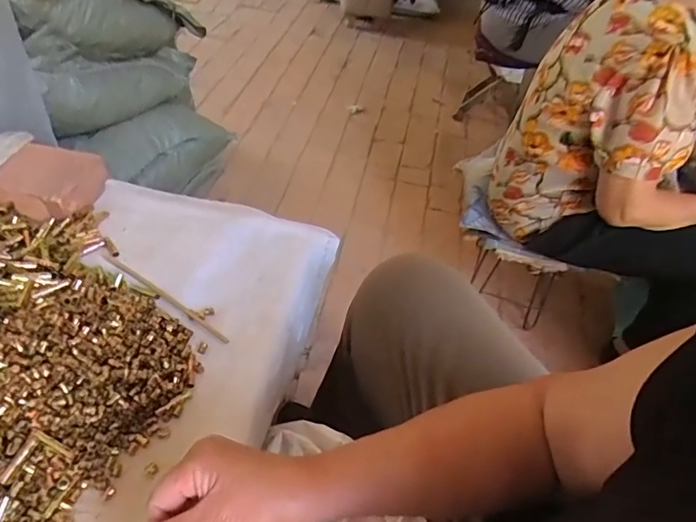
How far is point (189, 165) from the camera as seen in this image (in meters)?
1.22

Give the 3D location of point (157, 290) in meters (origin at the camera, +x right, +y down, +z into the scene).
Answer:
(-0.230, 0.035, 0.579)

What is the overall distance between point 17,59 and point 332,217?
102.9cm

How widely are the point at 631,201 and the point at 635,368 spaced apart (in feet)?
2.19

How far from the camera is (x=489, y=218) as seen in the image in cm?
116.2

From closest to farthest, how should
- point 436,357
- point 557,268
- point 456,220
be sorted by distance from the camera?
point 436,357 < point 557,268 < point 456,220

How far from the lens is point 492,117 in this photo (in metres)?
2.09

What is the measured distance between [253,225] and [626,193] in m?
0.65

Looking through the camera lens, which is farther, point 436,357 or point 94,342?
point 436,357

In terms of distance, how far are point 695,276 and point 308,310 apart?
782mm

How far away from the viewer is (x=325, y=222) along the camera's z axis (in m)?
1.68

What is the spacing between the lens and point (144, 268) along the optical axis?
1.950ft

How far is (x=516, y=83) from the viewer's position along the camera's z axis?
186.0cm

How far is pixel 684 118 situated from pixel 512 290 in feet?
1.92

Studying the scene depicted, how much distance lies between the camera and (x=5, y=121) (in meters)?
0.77

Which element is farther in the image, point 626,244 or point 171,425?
point 626,244

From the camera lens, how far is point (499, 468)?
371 millimetres

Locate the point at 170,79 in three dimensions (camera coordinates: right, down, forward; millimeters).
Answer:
(-440, -451, 1194)

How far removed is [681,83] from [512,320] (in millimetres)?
704

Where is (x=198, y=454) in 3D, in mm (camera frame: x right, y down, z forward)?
(-102, 132, 329)

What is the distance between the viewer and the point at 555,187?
0.99 metres

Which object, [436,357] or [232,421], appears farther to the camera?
[436,357]

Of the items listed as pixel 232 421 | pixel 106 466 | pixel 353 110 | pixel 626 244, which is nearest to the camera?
pixel 106 466
